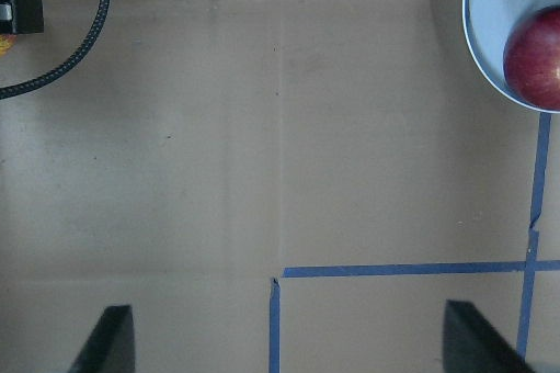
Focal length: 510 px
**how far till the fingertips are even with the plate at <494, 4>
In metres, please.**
0.27 m.

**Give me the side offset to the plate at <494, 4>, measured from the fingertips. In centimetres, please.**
19 cm to the right.

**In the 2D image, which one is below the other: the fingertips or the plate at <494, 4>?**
The fingertips.

